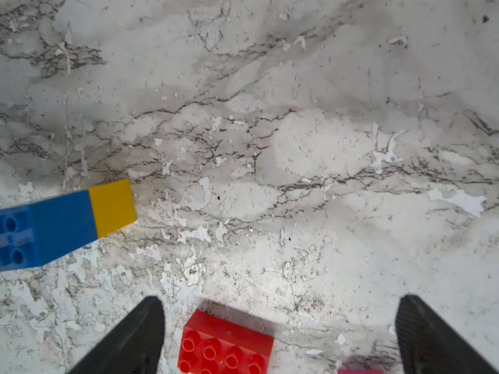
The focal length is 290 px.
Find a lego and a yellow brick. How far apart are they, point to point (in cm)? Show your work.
Lego: pixel (224, 351), depth ≈ 20.0 cm
Yellow brick: pixel (113, 201), depth ≈ 20.5 cm
Difference in the image plane ≈ 12.6 cm
Depth difference = 20.5 − 20.0 = 0.5 cm
Total distance = √(difference in the image plane² + depth difference²) = √(12.6² + 0.5²) = 12.6 cm
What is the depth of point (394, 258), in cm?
19.2
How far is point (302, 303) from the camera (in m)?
0.206
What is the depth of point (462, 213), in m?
0.182
